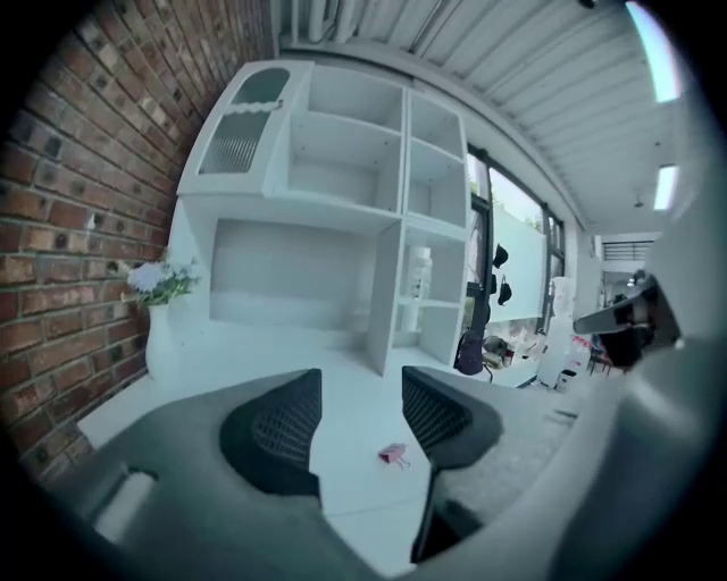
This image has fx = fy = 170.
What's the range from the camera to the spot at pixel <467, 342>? 124.0 centimetres.
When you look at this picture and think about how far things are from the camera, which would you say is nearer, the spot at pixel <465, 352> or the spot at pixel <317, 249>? The spot at pixel <317, 249>.
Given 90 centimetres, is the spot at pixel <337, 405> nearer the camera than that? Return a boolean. True
